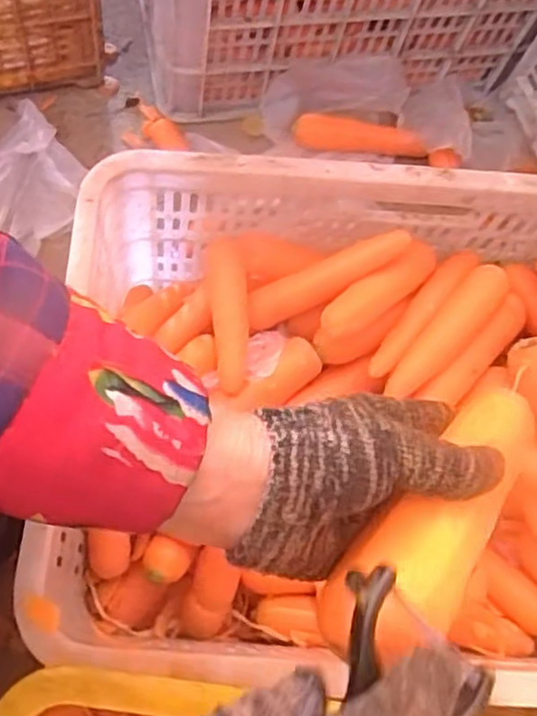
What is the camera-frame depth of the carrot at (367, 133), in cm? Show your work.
Opposite edges: (292, 133), (425, 144)
True span across the view ≈ 17.7 cm
Span in the image = √((425 - 292)² + (144 - 133)²) = 133 px
Focal length ≈ 680 px
Depth = focal length · true span / span in the image = 680 · 17.7 / 133 = 90.5 cm
